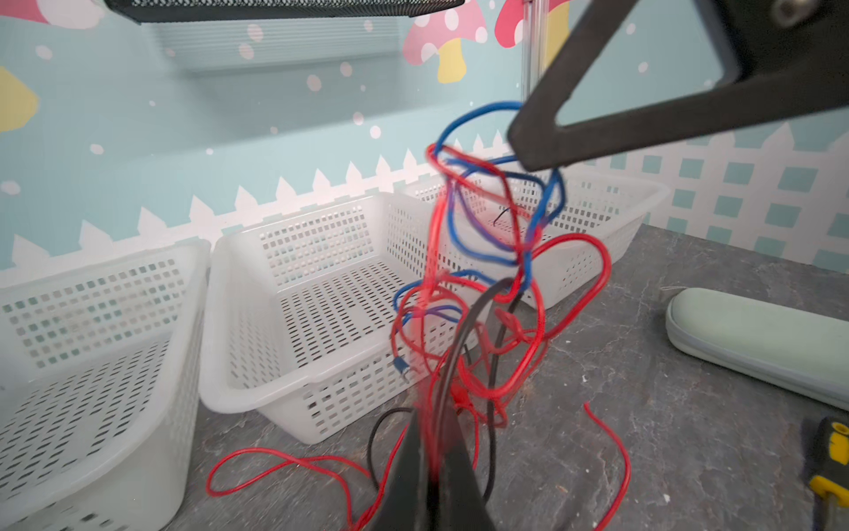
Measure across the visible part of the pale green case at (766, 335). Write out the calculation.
Actual span ~ 6.7 cm
Endpoints: (752, 376), (777, 305)
Span in the image = sqrt((777 - 752)**2 + (376 - 305)**2) = 75 px
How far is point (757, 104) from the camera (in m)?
0.068
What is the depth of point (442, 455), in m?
0.067
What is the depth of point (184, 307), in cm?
26.8
